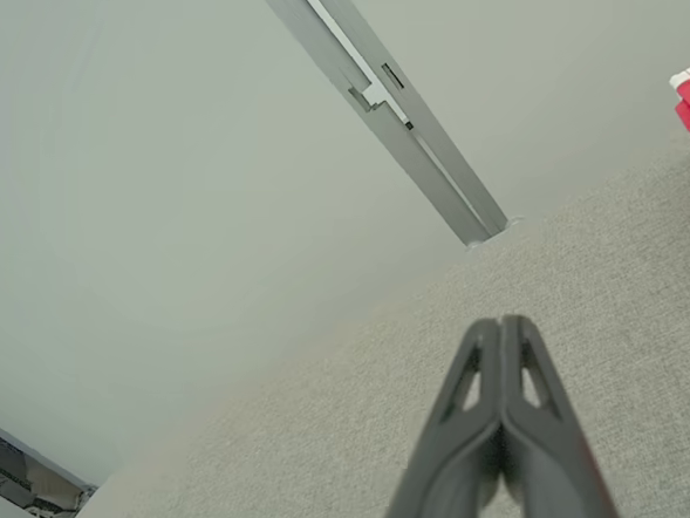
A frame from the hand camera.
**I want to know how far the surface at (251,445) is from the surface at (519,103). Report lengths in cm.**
50.8 centimeters

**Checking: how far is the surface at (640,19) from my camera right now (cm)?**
62.4 centimeters

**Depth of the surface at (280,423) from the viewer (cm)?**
47.0 centimeters

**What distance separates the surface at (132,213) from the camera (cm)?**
94.2 centimeters

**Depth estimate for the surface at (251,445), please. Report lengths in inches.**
18.8 inches

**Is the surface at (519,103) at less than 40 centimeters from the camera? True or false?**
false

